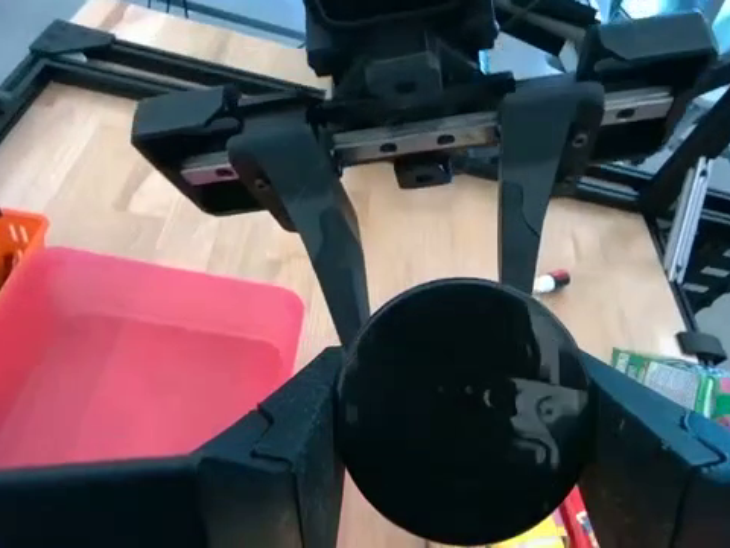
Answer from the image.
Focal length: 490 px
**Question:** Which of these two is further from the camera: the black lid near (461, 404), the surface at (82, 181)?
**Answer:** The surface at (82, 181).

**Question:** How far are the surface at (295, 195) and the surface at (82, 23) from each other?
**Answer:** 600 mm.

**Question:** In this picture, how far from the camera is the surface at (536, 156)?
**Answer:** 141 mm.

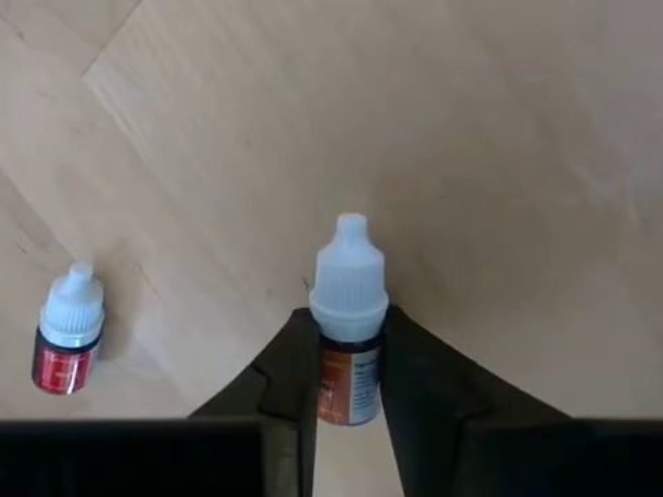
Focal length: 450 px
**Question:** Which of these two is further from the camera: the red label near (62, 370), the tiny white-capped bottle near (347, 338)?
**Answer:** The red label.

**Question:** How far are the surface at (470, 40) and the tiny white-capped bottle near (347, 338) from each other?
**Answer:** 61 mm.

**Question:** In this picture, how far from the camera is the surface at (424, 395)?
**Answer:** 71 mm.

